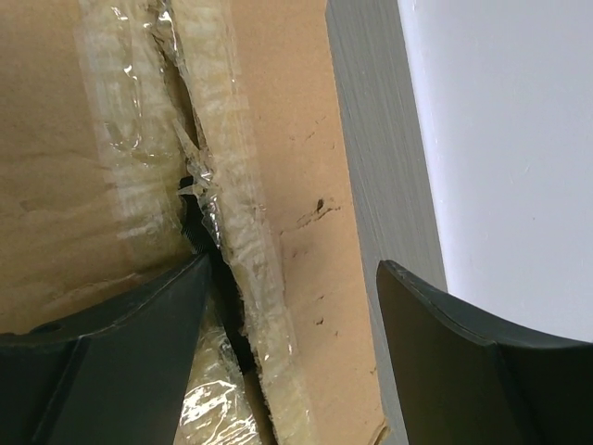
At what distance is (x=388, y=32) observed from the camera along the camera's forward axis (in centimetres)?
41.0

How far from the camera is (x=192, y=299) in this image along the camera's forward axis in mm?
127

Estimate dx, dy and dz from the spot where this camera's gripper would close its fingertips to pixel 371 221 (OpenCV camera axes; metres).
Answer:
(0.085, -0.019, 0.257)

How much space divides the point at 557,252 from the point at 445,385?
1.704ft

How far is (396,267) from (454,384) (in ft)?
0.181

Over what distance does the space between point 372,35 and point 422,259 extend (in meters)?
0.300

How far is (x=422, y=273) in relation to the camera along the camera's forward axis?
515mm

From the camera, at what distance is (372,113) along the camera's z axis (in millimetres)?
396

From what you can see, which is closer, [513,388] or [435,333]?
[513,388]

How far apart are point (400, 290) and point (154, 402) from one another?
0.078 m

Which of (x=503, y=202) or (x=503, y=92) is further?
(x=503, y=202)

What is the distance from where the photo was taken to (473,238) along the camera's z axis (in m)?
0.558

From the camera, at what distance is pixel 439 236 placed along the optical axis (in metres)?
0.555

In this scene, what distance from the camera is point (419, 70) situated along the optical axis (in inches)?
18.42

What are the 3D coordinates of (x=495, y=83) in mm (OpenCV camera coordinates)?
(239, -167, 436)

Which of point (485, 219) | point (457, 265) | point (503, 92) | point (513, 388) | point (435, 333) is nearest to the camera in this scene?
point (513, 388)

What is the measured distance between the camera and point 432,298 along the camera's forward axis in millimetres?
99

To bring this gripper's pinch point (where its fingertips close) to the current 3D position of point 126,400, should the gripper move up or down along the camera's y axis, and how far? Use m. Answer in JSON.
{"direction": "down", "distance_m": 0.022}

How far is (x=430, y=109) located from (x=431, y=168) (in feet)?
0.264

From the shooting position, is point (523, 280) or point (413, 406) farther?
point (523, 280)

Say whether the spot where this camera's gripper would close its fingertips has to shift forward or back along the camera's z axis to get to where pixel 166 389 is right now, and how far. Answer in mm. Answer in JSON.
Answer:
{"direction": "back", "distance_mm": 45}

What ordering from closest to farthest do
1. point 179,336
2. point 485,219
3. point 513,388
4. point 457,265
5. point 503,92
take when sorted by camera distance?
point 513,388 < point 179,336 < point 503,92 < point 485,219 < point 457,265

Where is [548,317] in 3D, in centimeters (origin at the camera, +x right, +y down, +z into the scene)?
(38.1, 14.5, 54.5)

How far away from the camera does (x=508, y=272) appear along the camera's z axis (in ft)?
1.802

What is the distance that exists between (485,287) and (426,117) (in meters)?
0.298

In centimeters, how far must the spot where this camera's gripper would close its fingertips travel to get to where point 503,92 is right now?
41.8

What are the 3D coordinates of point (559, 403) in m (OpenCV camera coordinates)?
(0.037, 0.026, 0.051)
